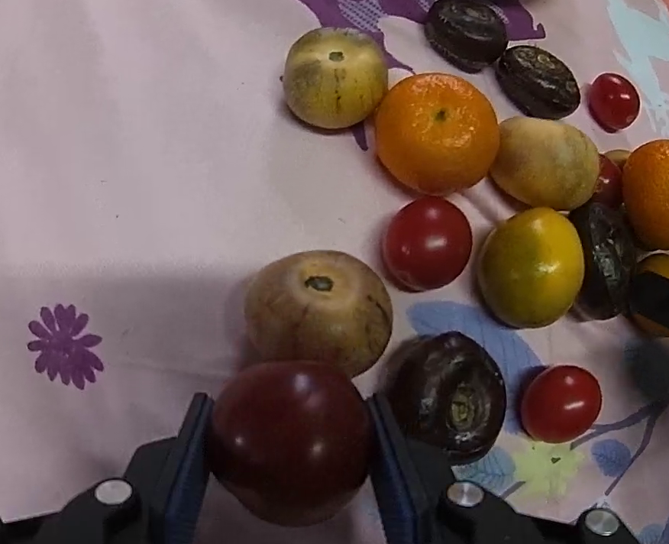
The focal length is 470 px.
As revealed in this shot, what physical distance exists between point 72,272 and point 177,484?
8.8 cm

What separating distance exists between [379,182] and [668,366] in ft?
0.56

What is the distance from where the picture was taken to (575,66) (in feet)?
0.78

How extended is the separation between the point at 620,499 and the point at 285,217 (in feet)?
0.60

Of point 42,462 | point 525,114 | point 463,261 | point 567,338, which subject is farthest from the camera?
point 525,114

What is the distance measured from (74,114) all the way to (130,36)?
4.5 cm

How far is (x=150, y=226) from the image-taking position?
0.15 m

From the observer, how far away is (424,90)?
0.499ft

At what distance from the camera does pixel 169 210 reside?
150 millimetres

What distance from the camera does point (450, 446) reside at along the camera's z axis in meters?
0.13

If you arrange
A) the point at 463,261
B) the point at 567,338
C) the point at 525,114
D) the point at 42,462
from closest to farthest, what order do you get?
the point at 42,462, the point at 463,261, the point at 567,338, the point at 525,114

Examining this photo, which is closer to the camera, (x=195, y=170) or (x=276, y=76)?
(x=195, y=170)

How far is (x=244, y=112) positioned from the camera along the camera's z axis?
168 millimetres

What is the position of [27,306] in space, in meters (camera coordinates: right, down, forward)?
(-0.097, 0.011, 0.126)

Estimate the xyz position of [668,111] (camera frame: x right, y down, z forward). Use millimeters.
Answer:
(242, -115, 259)

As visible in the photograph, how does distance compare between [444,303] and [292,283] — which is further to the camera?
[444,303]

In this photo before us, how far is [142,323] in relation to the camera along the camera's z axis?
0.14 metres

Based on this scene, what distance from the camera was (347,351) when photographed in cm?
12.2

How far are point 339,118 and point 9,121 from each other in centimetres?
12.7

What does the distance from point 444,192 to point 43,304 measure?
0.14m

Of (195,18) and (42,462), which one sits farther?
(195,18)

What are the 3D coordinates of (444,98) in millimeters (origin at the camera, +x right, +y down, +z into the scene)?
(38, -59, 150)

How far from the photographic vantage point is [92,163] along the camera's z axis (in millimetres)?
147
